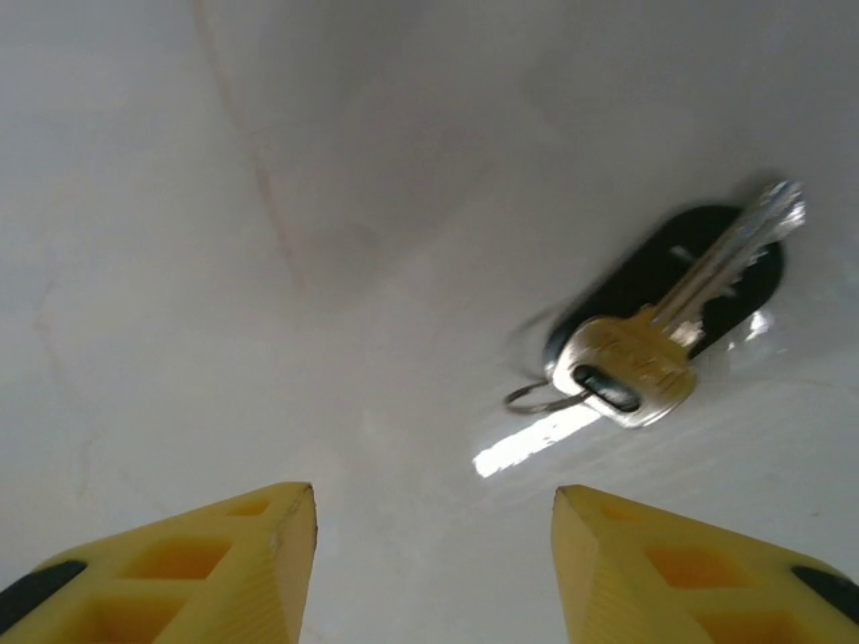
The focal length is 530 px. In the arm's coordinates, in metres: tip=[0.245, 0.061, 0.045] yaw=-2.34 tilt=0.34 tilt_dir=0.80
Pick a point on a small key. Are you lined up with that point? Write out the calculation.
Small key: pixel (631, 362)
Spot straight below the gripper: (482, 405)
Error right in the picture ≈ 0.029 m
Error up in the picture ≈ 0.020 m
Picture right, in the arm's axes = (cos(yaw), sin(yaw)) = (cos(-2.34), sin(-2.34)) = (-0.696, -0.718)
Picture up, in the arm's axes = (-sin(yaw), cos(yaw)) = (0.718, -0.696)
Move = error right · picture right + error up · picture up = 0.029 · (-0.696, -0.718) + 0.020 · (0.718, -0.696) = (-0.006, -0.035) m
Goal = tip + move = (0.245, 0.061) + (-0.006, -0.035) = (0.239, 0.026) m
Distance to move = √((-0.006)² + (-0.035)²) = 0.036 m
Lined up (within 0.02 m)? 0.036 ≥ 0.02, so no
